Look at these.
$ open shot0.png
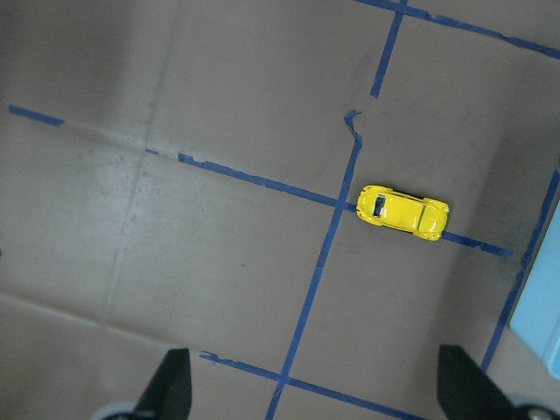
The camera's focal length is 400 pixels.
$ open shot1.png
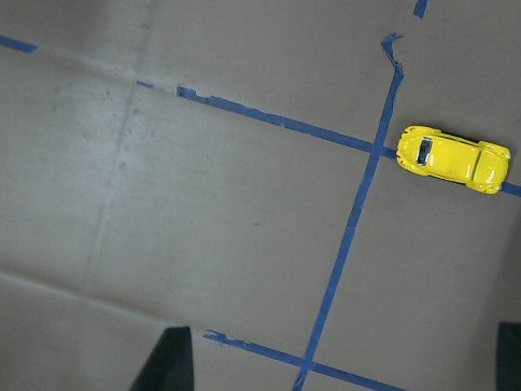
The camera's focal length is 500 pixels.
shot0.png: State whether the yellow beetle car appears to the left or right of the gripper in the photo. right
